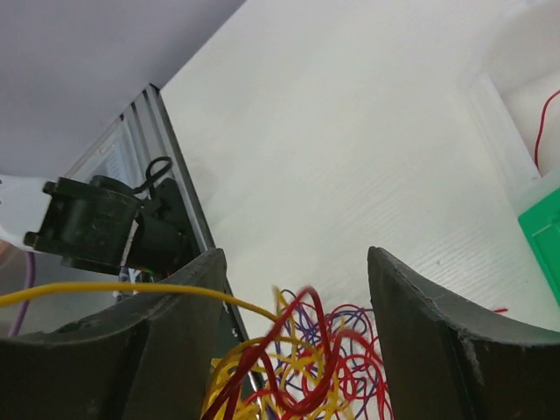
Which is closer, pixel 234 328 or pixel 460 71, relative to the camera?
pixel 460 71

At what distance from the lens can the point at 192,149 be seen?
511 mm

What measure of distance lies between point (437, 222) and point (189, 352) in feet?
0.813

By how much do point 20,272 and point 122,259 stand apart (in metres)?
0.431

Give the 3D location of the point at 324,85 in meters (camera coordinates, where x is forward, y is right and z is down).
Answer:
(0.411, 0.049, -0.136)

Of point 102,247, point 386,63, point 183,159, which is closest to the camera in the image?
point 102,247

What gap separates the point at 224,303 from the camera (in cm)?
39.3

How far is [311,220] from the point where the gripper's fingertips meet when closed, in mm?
219

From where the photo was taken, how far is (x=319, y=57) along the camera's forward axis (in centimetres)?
42.8

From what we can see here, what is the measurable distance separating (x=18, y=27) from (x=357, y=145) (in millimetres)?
477

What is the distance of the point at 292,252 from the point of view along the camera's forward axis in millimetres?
367

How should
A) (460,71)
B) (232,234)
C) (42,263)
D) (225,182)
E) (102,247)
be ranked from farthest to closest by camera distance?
(42,263) > (225,182) > (232,234) > (102,247) > (460,71)

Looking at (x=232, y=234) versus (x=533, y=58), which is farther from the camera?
(x=232, y=234)

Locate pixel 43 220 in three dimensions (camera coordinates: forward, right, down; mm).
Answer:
(330, -201, 9)

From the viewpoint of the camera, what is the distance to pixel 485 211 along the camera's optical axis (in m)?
0.278

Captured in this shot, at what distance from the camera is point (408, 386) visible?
93mm

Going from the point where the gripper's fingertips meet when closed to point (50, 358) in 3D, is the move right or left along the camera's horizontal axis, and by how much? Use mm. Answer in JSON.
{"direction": "left", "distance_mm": 34}

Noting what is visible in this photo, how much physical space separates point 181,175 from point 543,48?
405 mm

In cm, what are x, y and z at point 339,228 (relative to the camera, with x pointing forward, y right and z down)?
(34.5, 5.5, 1.7)

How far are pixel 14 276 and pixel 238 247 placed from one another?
0.509 metres

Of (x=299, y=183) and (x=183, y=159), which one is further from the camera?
(x=183, y=159)

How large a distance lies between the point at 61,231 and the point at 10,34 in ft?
1.136

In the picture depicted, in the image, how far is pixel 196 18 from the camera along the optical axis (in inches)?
23.06

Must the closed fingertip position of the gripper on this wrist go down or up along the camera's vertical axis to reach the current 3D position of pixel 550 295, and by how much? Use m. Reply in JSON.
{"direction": "down", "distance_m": 0.039}

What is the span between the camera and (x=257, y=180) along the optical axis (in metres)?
0.424

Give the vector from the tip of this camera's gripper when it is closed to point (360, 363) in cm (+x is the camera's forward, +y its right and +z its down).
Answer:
(14.5, 5.8, 10.4)

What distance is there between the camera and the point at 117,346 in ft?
0.206
